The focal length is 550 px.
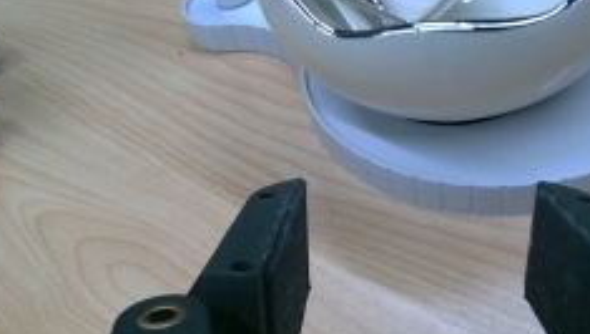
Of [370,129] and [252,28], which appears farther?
[252,28]

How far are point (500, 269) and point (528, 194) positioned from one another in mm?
27

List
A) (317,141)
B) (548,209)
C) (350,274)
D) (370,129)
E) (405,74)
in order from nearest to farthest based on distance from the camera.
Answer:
(548,209) → (405,74) → (350,274) → (370,129) → (317,141)

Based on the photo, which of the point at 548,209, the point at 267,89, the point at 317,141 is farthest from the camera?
the point at 267,89

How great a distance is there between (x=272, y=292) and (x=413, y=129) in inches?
5.46

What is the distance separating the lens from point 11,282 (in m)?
0.22

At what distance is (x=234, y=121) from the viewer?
0.25 meters

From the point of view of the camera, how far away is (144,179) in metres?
0.24

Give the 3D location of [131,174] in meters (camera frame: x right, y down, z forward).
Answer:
(-0.069, 0.004, 0.248)

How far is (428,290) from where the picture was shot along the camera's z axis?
16.9 cm

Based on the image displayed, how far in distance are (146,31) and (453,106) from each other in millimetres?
221

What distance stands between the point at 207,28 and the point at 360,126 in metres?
0.12

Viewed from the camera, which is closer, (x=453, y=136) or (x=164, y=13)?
(x=453, y=136)

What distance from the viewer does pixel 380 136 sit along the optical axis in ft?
0.67

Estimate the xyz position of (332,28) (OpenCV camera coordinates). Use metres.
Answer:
(0.011, -0.039, 0.157)

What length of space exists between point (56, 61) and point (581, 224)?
1.033ft

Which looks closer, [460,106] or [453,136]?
[460,106]

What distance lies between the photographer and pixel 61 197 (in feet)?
0.82

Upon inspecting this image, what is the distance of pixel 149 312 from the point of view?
0.239 ft

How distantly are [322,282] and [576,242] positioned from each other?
0.11m

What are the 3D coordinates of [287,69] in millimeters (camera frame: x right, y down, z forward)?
(-2, -47, 272)

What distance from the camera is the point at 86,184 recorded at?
250 millimetres

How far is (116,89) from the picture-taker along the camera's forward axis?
0.978ft
